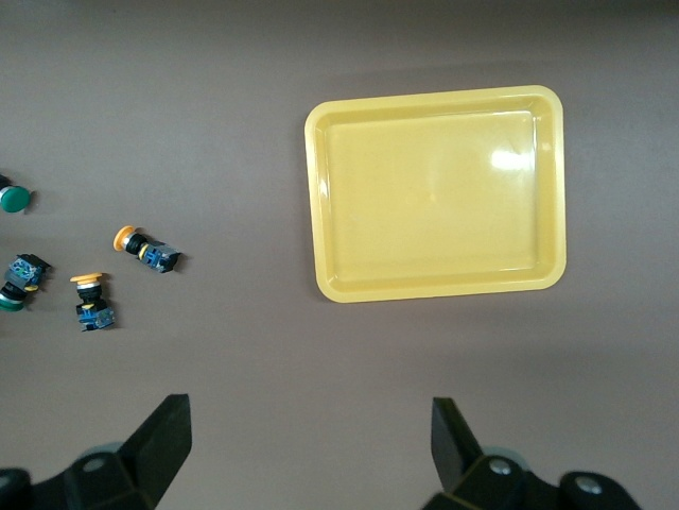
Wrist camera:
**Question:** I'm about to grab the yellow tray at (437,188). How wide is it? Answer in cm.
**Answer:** 33.3 cm

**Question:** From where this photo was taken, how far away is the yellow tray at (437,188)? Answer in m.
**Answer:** 0.562 m

